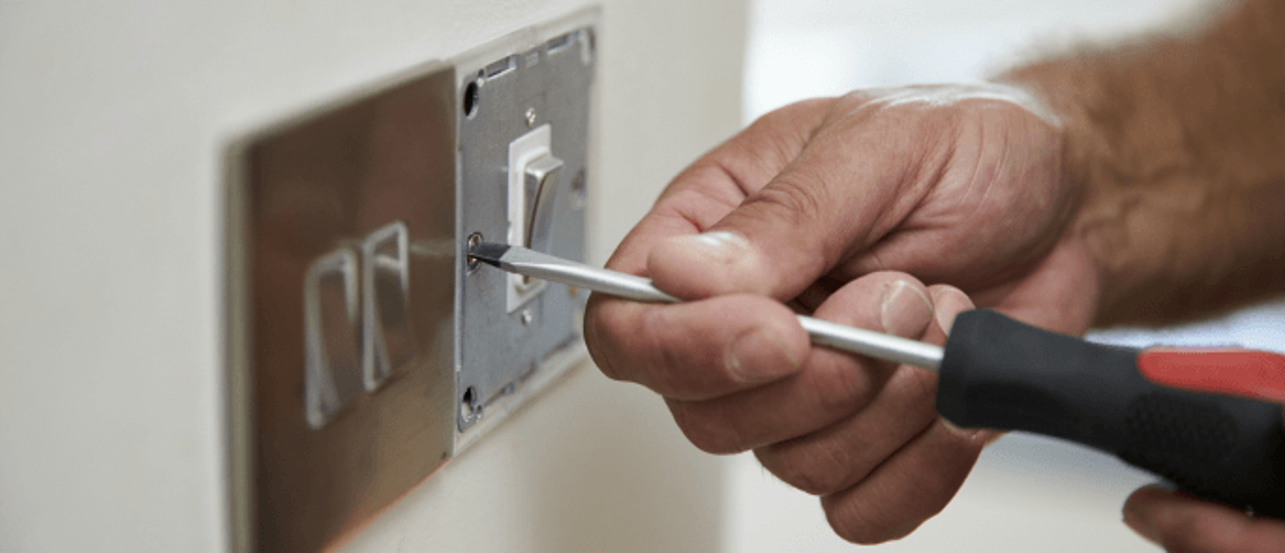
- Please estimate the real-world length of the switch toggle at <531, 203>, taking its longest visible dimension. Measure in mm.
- It comes to about 41 millimeters.
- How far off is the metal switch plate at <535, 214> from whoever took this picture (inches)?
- Roughly 12.6 inches.
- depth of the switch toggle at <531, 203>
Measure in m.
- 0.319 meters.
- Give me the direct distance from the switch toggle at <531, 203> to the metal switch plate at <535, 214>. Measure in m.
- Roughly 0.003 meters.
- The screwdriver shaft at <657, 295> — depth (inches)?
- I'd say 12.0 inches.
